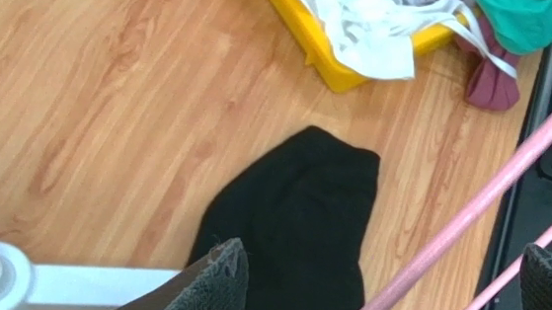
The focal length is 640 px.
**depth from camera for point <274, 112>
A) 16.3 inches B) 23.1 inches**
B

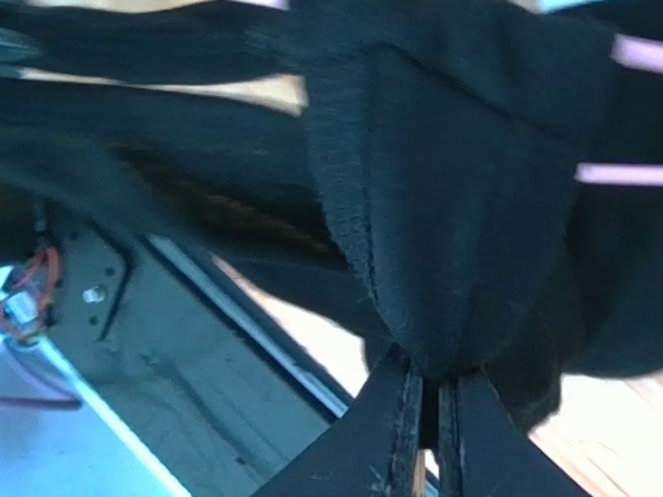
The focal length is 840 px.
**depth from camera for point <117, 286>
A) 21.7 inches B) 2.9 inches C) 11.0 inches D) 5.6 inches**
A

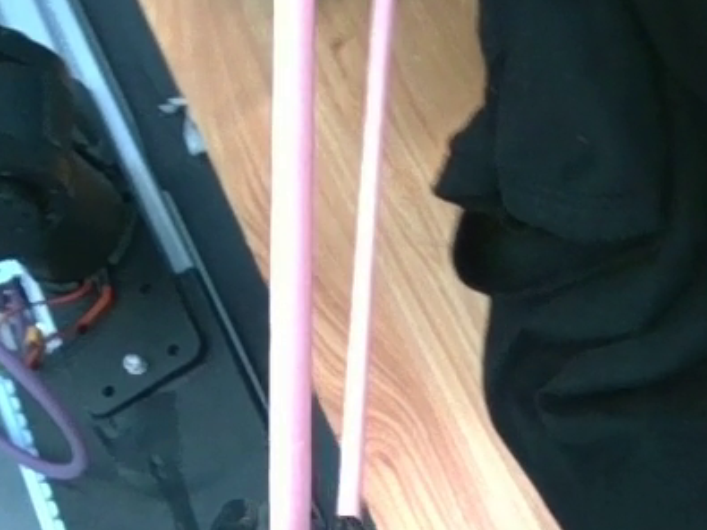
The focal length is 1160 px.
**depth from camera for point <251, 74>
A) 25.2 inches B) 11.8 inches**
A

